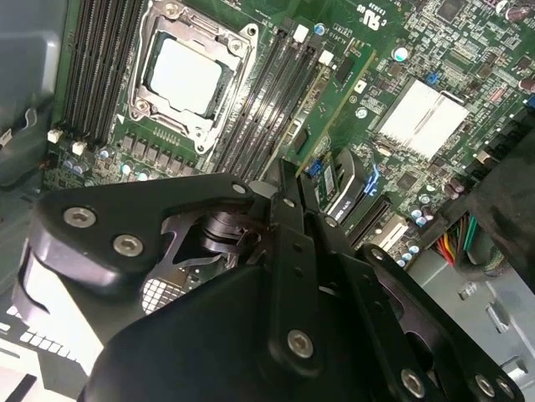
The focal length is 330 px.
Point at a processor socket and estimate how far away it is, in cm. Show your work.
Position in the image: (188, 72)
Edge pixels: (173, 129), (205, 16)
Apparent size = √((205 - 173)² + (129 - 16)²) = 117 px
True size ≈ 8.2 cm
Depth = focal length · true size / apparent size = 330 · 8.2 / 117 = 23.1 cm
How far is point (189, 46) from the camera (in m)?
0.221
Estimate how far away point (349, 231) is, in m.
0.288
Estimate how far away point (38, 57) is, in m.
0.226
